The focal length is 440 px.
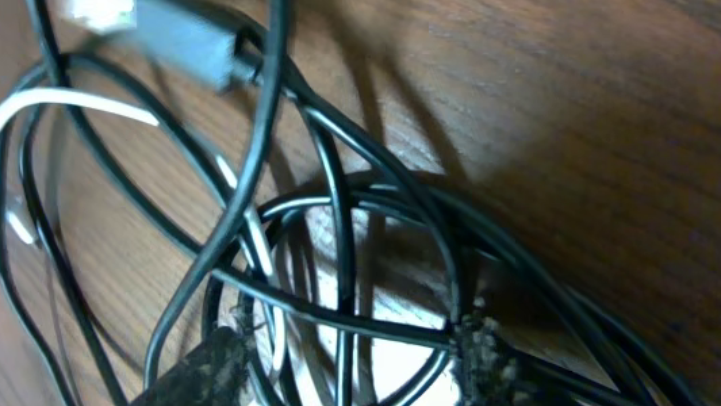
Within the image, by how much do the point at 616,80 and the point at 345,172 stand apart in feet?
0.198

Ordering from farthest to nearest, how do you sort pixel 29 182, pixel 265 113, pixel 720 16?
pixel 29 182 → pixel 265 113 → pixel 720 16

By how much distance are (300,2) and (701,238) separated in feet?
0.328

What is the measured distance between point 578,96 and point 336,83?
54 millimetres

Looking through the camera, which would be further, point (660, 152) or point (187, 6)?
point (187, 6)

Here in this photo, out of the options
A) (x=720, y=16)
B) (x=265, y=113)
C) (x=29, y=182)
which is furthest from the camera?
(x=29, y=182)

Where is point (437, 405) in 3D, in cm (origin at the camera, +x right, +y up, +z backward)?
(2.0, -5.2, -11.3)

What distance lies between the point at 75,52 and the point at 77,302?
10.2 cm

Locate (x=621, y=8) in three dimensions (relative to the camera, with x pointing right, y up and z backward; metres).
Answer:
(0.047, 0.035, -0.082)

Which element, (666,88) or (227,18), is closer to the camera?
(666,88)

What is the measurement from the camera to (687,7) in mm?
78

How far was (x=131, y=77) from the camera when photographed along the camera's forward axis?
0.139 meters

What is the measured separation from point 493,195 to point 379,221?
28 mm

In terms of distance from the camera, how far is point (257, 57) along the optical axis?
0.110 meters

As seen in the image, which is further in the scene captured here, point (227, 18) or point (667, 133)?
point (227, 18)

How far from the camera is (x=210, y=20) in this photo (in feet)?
0.368

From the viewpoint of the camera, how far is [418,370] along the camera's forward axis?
0.368 feet

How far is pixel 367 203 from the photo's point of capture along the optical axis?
0.353 feet

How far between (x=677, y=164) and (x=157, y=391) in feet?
0.321

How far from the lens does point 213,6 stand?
0.392ft

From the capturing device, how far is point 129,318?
166 millimetres

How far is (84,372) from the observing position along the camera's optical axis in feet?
0.619

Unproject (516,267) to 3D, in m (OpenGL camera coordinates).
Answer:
(0.033, -0.014, -0.094)
